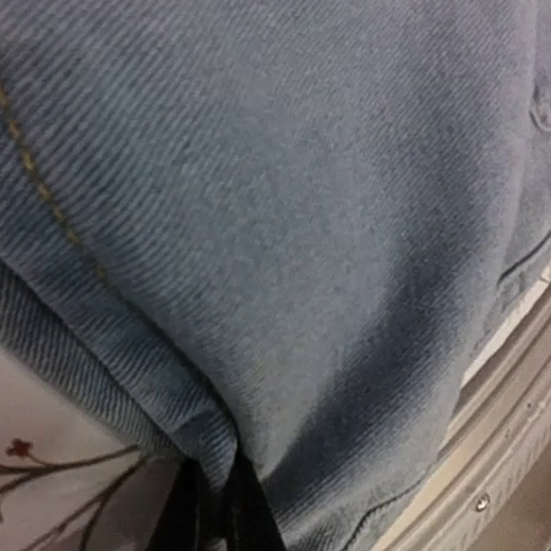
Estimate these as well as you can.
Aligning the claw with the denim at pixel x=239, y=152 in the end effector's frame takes 0.2 inches to the right and 2.5 inches up.
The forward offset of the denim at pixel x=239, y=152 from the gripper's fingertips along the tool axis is 0.8 inches.
